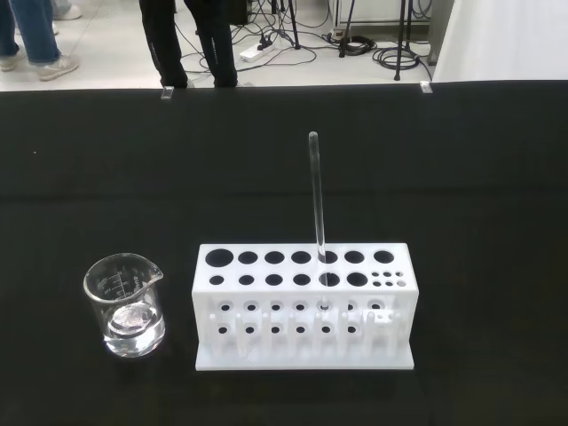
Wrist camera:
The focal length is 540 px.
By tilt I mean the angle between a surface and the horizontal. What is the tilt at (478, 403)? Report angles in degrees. 0°
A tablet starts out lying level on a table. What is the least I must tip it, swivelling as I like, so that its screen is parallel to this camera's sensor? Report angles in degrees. 50°
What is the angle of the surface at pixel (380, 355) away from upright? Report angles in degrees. 50°
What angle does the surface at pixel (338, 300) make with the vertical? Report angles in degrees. 2°
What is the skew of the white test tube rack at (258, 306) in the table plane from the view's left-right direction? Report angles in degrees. 0°
